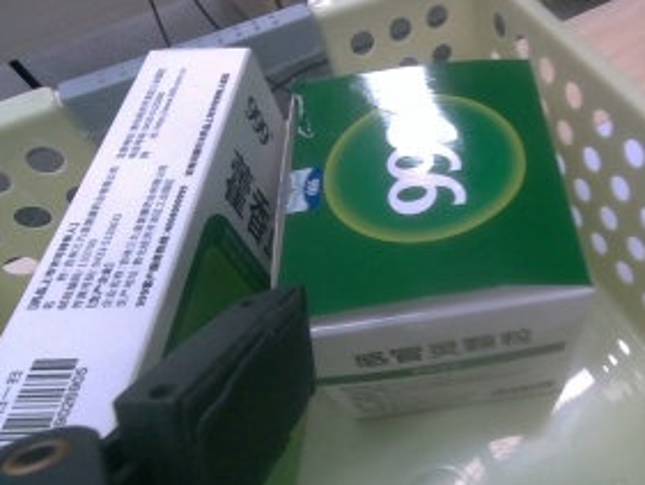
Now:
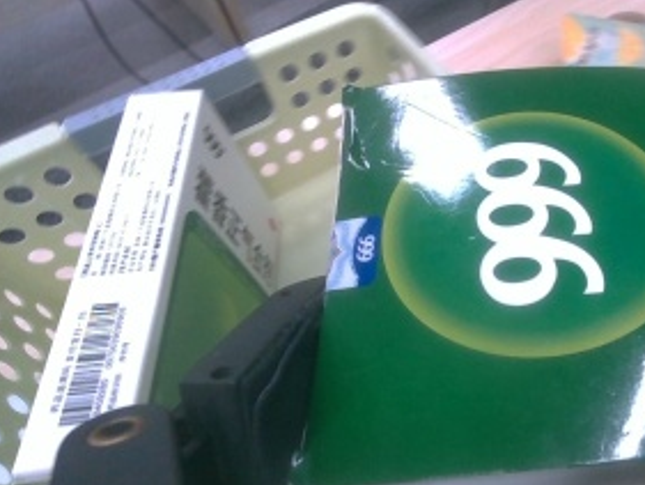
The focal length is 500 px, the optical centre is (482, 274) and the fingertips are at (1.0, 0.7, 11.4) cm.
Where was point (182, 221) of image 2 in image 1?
[199, 230]
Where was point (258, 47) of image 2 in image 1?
[325, 3]
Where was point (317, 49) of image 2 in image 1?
[401, 15]
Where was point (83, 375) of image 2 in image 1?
out of view
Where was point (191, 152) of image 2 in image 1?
[225, 129]
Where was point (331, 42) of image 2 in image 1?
[419, 7]
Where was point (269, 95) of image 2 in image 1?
[336, 70]
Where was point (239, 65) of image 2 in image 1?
[302, 23]
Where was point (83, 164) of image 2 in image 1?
[82, 145]
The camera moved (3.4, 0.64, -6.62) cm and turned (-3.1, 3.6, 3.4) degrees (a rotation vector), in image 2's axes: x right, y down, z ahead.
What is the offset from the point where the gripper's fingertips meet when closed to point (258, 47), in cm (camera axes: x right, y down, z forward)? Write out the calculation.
Same point in image 1: (325, 3)
Lens distortion: small
With the camera's turn undone = (325, 3) rotated by (3.1, -3.6, -3.4) degrees = (266, -29)
Disparity in y = -29 - 47 = -76 px
Pixels from centre = -29 - 274 = -303 px
Depth = (focal length · move down - pixels from centre · move ahead) / disparity = (500 · 0.64 - (-303) · (-6.62)) / (-76) = (320 - 2005.86) / (-76) = -1685.86 / (-76) = 22.2 cm
Right of the camera ≈ -10.1 cm
Down from the camera ≈ -10.2 cm
Offset = (right, down, depth) - fingertips = (-10.1, -10.2, 22.2) - (1.0, 0.7, 11.4) = (-11.1, -10.9, 10.8) cm
Between the fingers? no
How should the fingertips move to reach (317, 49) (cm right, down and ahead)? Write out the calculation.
Same point in image 1: (401, 15)
Lens distortion: small
With the camera's turn undone = (401, 15) rotated by (3.1, -3.6, -3.4) degrees = (349, -18)
Disparity in y = -18 - 49 = -67 px
Pixels from centre = -18 - 274 = -292 px
Depth = (focal length · move down - pixels from centre · move ahead) / disparity = (500 · 0.64 - (-292) · (-6.62)) / (-67) = (320 - 1933.04) / (-67) = -1613.04 / (-67) = 24.1 cm
Right of the camera = (x - centre x) · depth / focal length = (317 - 482) · 24.1 / 500 = -8.0 cm
Down from the camera = (y - centre y) · depth / focal length = (49 - 274) · 24.1 / 500 = -10.8 cm
Offset = (right, down, depth) - fingertips = (-8.0, -10.8, 24.1) - (1.0, 0.7, 11.4) = (-9.0, -11.5, 12.7) cm
Between the fingers? no
